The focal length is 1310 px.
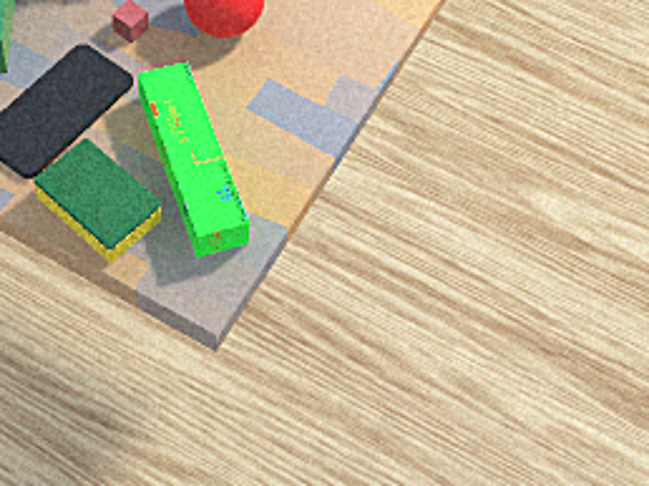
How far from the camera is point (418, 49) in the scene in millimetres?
2376

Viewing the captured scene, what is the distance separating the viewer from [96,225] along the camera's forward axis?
3.653 ft

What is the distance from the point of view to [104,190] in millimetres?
1131

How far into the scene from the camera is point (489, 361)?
2.08 m

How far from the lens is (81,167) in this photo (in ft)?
3.74

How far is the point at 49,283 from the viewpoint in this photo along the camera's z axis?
2.07 metres

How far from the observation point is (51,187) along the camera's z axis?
1.13 metres

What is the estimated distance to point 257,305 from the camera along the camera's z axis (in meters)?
2.09
